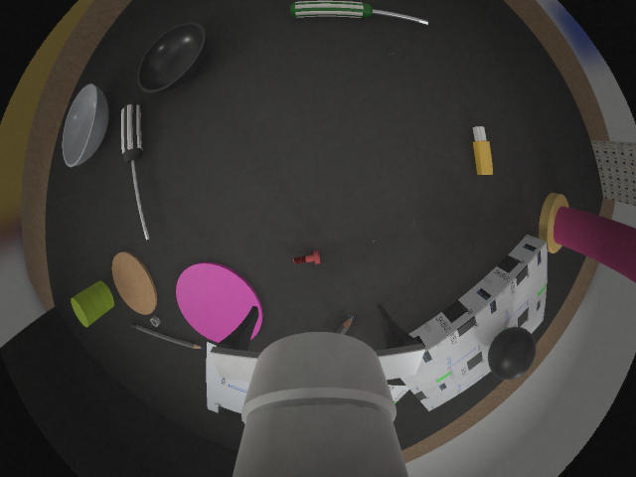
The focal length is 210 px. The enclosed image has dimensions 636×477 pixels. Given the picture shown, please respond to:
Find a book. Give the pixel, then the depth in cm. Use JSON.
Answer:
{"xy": [479, 324], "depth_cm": 17.0}

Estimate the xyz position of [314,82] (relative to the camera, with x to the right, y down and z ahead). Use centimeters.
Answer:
(-0.3, -13.3, 14.5)

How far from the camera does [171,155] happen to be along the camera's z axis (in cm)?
15.8

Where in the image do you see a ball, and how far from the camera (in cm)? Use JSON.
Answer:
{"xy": [512, 353], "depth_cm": 13.1}

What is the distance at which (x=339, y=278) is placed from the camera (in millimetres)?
190

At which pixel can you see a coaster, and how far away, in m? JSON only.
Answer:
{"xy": [216, 299], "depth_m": 0.192}

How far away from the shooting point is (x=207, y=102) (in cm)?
14.6

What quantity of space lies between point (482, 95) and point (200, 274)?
35.6 cm

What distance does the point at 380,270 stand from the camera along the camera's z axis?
18.9 centimetres

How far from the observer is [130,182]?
0.532 ft

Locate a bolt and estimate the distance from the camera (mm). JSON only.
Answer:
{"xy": [308, 258], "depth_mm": 176}

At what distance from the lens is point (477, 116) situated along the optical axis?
0.148 m

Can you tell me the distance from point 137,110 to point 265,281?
0.229m

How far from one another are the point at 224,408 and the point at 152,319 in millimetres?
210

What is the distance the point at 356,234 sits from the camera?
18.0cm

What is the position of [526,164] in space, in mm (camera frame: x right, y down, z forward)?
(261, -93, 158)

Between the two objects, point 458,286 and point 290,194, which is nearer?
point 290,194

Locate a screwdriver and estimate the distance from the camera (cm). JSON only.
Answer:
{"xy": [133, 148], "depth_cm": 13.7}

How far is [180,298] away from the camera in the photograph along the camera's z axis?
193 mm

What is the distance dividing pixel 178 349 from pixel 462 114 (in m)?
0.444

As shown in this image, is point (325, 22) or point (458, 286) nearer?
point (325, 22)

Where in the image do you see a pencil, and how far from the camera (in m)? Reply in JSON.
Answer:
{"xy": [165, 336], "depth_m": 0.208}

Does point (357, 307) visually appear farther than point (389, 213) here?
Yes
